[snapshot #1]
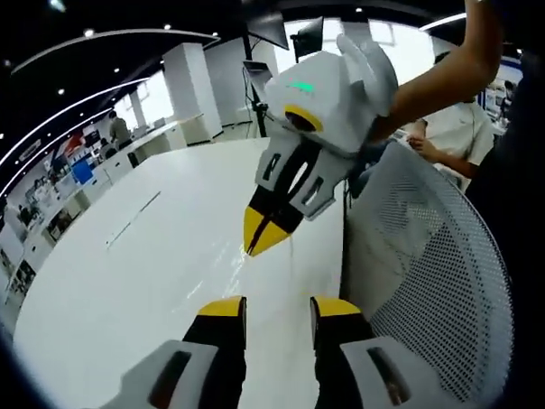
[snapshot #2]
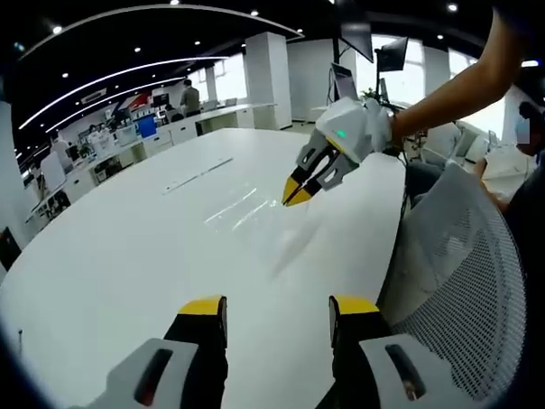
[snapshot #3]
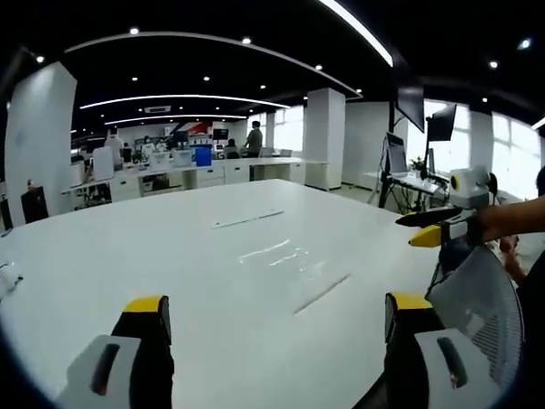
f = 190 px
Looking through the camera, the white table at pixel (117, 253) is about 0.39 m away.
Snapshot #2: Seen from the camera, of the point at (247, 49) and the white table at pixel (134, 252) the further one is the point at (247, 49).
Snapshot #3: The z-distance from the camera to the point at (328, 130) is 4.23 m.
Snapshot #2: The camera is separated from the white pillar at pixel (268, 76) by 3.75 m.
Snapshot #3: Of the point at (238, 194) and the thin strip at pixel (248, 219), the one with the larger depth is the point at (238, 194).
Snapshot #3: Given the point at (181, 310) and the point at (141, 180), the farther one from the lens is the point at (141, 180).
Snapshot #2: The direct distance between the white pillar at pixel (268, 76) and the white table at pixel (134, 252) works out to 4.63 m.
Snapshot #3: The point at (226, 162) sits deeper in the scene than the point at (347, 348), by 2.81 m.
